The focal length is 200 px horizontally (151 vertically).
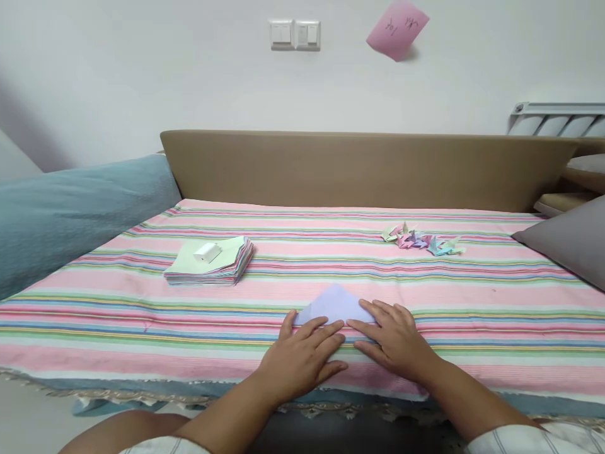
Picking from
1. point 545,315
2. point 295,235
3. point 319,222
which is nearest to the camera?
point 545,315

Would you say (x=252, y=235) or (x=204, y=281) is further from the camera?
(x=252, y=235)

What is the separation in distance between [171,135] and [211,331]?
88.5 centimetres

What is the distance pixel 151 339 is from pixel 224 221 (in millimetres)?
460

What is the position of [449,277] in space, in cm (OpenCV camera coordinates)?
(33.1, 15.0, 41.7)

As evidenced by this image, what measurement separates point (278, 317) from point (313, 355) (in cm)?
10.3

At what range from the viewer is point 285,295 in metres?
0.41

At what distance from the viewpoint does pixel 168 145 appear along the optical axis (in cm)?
84.1

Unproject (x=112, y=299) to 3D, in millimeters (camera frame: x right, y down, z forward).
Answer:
(-362, 187, 435)

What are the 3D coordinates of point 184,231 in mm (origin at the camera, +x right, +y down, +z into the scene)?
(-373, 19, 697)

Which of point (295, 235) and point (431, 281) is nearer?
point (431, 281)

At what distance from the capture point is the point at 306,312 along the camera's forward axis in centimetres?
35.7

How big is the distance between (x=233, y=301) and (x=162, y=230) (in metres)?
0.46

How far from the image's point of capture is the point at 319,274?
18.40 inches

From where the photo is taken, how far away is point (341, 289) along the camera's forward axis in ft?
1.34

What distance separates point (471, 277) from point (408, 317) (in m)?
0.22

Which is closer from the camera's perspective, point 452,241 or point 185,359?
point 185,359

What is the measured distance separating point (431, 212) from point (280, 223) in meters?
0.64

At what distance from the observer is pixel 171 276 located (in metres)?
0.45

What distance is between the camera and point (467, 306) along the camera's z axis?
34.6 centimetres

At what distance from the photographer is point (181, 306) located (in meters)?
0.41

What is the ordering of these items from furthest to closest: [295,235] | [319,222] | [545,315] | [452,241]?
[319,222]
[295,235]
[452,241]
[545,315]

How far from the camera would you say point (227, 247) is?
50.8cm
